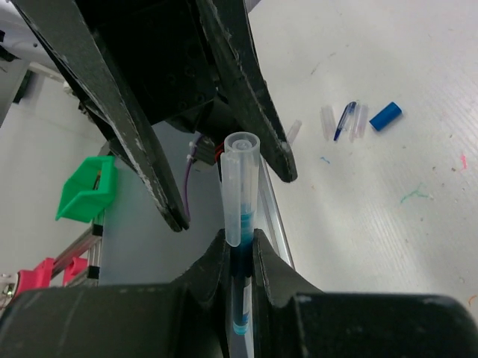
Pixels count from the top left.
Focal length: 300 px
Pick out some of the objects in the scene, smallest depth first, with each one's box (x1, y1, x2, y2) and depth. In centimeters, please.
- clear plastic pen cap: [221, 132, 260, 247], 8.8 cm
- blue marker cap: [370, 101, 402, 131], 30.8 cm
- clear plastic pen cap: [350, 101, 368, 142], 34.4 cm
- clear plastic pen cap: [320, 106, 335, 141], 37.1 cm
- green plastic bin: [55, 156, 117, 223], 82.6 cm

